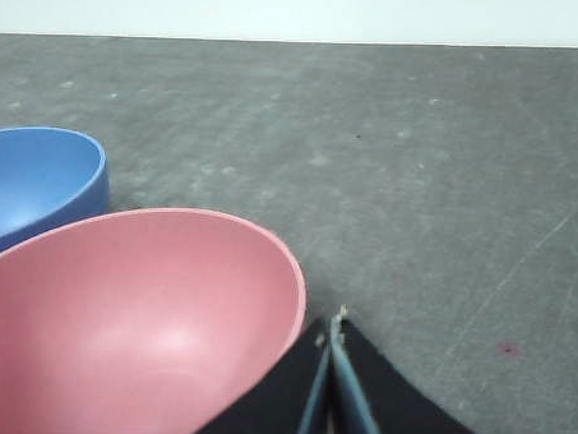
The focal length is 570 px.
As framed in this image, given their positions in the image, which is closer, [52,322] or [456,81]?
[52,322]

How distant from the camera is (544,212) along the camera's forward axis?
38.6 cm

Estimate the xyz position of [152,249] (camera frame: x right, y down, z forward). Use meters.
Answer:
(-0.065, 0.016, 0.281)

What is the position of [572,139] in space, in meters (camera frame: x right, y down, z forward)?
(0.241, -0.066, 0.476)

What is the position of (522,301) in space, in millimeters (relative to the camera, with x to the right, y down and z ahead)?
(131, 48, 314)

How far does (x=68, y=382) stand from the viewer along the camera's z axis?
262 mm

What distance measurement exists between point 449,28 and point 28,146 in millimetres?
540

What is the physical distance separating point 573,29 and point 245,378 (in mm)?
637

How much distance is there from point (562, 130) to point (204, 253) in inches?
14.37

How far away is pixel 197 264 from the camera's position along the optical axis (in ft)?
0.917

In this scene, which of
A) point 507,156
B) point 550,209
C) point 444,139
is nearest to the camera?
point 550,209

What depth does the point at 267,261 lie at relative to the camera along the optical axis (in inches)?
10.02

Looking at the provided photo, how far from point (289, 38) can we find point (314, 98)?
23.4cm

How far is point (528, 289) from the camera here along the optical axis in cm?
32.1

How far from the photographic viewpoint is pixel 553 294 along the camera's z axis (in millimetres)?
316

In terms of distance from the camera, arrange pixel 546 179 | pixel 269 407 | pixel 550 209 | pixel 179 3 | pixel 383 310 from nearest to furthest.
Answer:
pixel 269 407 < pixel 383 310 < pixel 550 209 < pixel 546 179 < pixel 179 3

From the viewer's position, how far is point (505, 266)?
341 mm

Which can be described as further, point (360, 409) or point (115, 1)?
point (115, 1)

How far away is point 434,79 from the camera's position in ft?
2.060

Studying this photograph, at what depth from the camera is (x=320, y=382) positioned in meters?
0.104

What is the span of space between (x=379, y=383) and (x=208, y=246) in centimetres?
18.8

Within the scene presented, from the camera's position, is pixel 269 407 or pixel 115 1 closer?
pixel 269 407

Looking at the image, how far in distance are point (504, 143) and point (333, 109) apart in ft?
0.575
